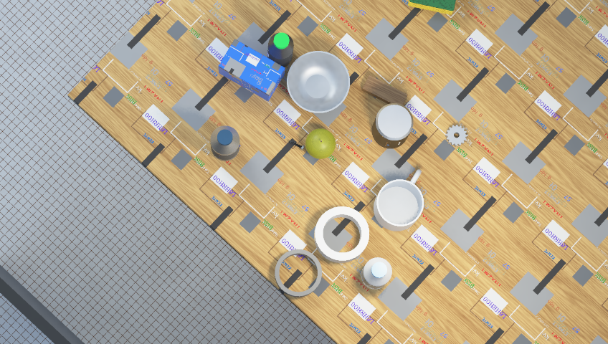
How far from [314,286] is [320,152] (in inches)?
10.39

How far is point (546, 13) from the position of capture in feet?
12.506

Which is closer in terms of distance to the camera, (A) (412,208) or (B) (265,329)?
(A) (412,208)

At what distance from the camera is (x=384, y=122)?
11.992 ft

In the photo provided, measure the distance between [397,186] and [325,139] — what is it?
177 millimetres

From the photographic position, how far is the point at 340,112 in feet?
12.359

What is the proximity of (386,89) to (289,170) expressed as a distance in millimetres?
253

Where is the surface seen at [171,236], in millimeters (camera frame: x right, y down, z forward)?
(-327, 158, 4622)

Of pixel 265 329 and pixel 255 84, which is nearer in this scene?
pixel 255 84

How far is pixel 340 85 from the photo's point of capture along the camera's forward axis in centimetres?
375.8

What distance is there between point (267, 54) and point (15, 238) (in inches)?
43.97

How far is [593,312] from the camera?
12.225 feet

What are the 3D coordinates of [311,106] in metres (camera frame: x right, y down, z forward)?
(0.015, -0.131, 3.751)

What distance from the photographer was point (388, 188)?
3.738 meters

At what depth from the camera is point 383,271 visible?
360.5cm

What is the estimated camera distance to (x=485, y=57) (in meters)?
3.794
